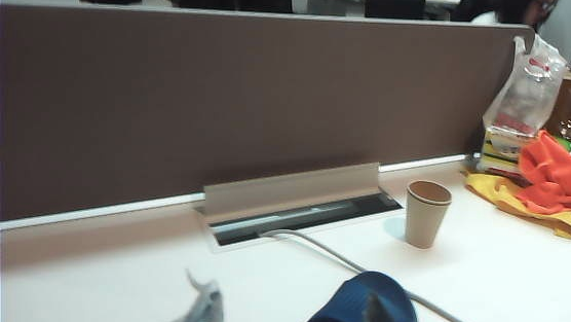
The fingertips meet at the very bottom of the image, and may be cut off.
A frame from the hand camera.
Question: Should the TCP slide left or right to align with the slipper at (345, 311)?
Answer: right

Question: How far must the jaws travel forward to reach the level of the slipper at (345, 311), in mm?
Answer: 277 mm

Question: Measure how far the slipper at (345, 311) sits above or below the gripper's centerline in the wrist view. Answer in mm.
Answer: 343 mm down

